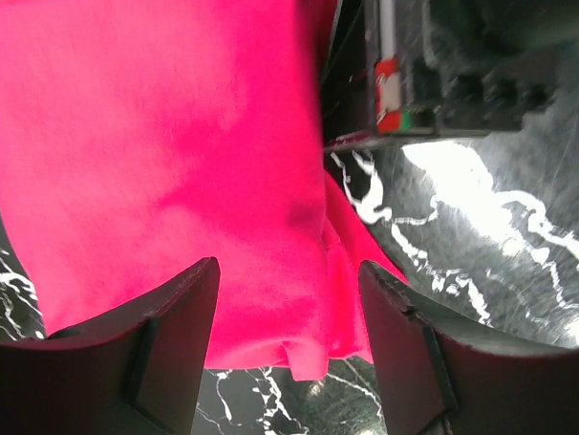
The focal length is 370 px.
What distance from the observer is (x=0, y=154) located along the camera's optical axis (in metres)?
0.206

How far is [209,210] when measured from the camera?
0.610ft

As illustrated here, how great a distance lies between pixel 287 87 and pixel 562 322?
19.4 centimetres

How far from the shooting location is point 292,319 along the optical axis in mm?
197

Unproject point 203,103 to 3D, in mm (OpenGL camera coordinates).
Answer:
(-39, 52, -170)

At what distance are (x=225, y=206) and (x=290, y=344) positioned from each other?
0.085 meters

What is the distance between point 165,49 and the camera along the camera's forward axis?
0.167m

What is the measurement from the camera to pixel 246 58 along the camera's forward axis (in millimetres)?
159

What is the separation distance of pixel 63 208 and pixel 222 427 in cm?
19.0

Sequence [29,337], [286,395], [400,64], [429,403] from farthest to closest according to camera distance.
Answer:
[29,337], [286,395], [400,64], [429,403]

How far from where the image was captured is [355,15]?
0.144 metres

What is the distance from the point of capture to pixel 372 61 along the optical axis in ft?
0.360

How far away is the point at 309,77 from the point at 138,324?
0.123m

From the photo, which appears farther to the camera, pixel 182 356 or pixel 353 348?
pixel 353 348

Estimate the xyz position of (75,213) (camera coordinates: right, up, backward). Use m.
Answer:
(-0.117, 0.002, -0.204)

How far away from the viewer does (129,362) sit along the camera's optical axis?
0.237 ft

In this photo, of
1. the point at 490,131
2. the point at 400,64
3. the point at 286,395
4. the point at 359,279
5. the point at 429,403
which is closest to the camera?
the point at 429,403

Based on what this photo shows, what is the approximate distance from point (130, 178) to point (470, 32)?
6.37 inches

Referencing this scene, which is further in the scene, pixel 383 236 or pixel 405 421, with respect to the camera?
pixel 383 236

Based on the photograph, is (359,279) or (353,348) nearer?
(359,279)

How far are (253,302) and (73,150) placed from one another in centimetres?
12.3

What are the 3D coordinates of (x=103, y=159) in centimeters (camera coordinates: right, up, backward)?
(-9.5, 3.0, -19.2)

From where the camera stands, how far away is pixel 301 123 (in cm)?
16.5
